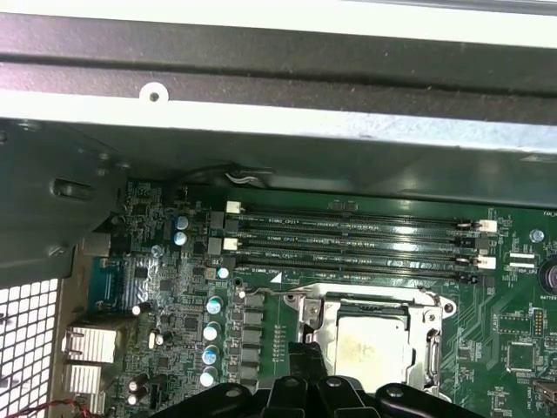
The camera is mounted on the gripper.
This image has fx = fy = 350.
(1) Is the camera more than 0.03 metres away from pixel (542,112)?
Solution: Yes.
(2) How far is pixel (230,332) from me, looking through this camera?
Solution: 0.203 metres.
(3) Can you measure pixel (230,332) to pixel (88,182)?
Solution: 0.115 metres.
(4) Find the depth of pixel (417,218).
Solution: 0.205 metres.
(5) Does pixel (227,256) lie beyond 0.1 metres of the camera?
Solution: Yes.
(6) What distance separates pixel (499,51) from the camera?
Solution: 0.059 metres.
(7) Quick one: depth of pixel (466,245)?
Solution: 0.199 metres.
